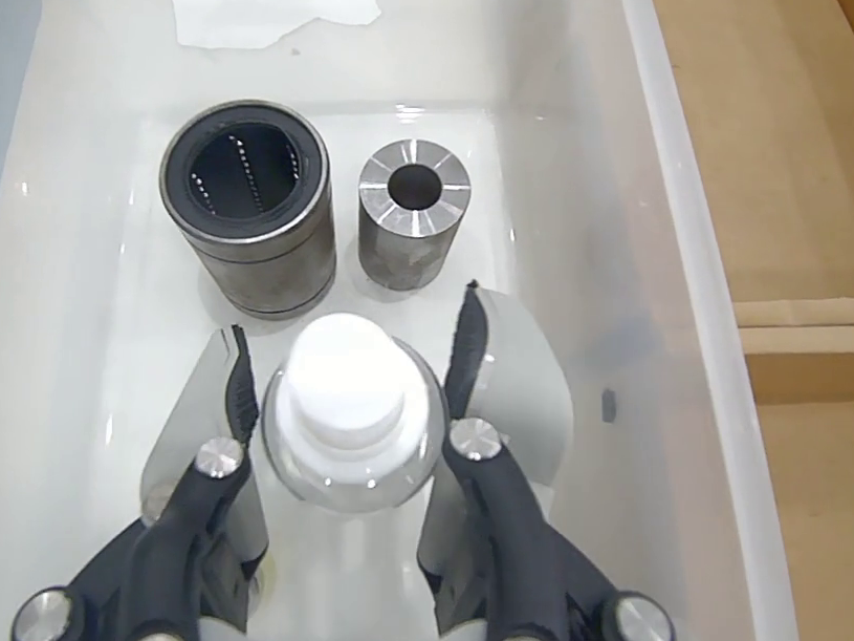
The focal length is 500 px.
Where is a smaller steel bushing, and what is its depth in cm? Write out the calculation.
Pixel: (407, 225)
Endpoints: (358, 216), (463, 216)
Size in pixels = 463 - 358 = 105 px
Real size ≈ 3.5 cm
Depth = focal length * real size / size in pixels = 500 * 3.5 / 105 = 16.7 cm
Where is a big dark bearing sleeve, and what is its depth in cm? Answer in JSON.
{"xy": [252, 225], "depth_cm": 14.5}
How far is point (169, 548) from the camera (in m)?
0.072
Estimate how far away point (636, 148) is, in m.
0.131
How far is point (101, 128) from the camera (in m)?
0.223
